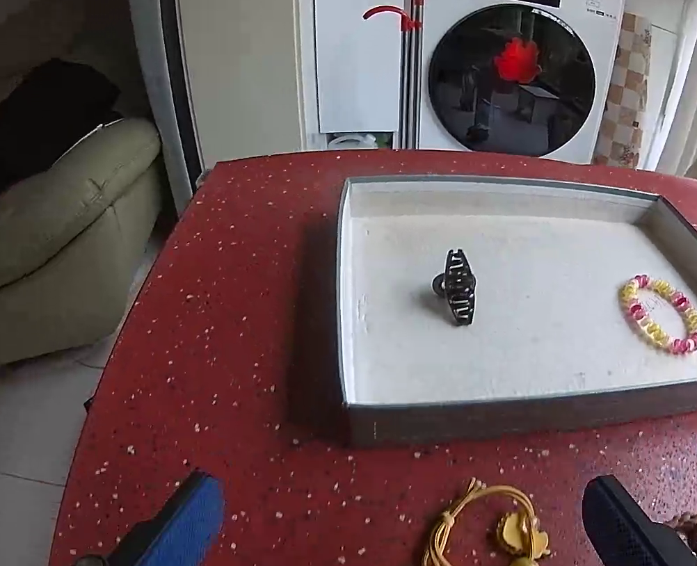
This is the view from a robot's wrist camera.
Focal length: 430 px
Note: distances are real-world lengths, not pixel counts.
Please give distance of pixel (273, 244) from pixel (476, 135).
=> Approximately 1.057 meters.
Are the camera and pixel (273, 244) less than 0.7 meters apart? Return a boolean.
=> True
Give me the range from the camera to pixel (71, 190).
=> Approximately 0.682 meters.
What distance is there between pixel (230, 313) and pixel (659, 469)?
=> Approximately 0.274 meters.
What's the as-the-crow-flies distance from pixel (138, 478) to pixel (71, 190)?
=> Approximately 0.707 meters.
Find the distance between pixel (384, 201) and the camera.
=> Approximately 0.341 meters.
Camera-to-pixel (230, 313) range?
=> Approximately 0.277 meters.
